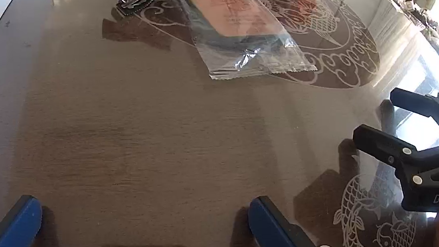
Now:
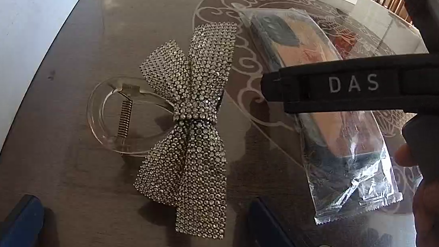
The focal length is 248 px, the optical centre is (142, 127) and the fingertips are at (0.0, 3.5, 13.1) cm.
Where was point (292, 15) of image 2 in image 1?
out of view
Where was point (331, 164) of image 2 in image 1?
[219, 40]
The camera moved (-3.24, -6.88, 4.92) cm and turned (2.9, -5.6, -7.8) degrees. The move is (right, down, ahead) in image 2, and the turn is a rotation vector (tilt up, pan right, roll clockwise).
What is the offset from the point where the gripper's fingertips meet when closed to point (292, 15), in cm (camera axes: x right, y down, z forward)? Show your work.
In image 1: out of view, so can't triangulate
Estimated depth ≈ 20.7 cm
Right of the camera ≈ 15.8 cm
Down from the camera ≈ -11.9 cm
Offset = (right, down, depth) − fingertips = (15.8, -11.9, 20.7) − (0.0, 3.5, 13.1) = (15.8, -15.4, 7.6) cm
Would the fingertips close on that exact spot? no
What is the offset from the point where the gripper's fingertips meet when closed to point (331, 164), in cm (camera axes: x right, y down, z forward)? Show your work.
In image 1: (219, 40)
Lens distortion: too large to triangulate
Estimated depth ≈ 11.7 cm
Right of the camera ≈ 11.4 cm
Down from the camera ≈ 2.2 cm
Offset = (right, down, depth) − fingertips = (11.4, 2.2, 11.7) − (0.0, 3.5, 13.1) = (11.4, -1.3, -1.4) cm
Would the fingertips close on that exact spot? no
